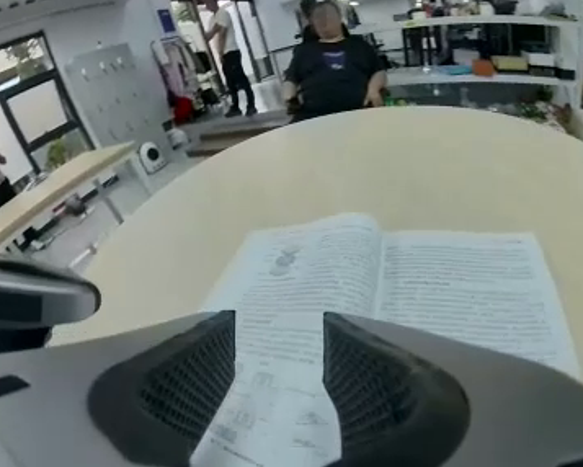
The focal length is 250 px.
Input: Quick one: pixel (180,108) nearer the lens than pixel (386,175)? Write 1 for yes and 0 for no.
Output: 0
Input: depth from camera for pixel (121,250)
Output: 0.40m
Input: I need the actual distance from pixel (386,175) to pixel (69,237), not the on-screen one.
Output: 3.25m
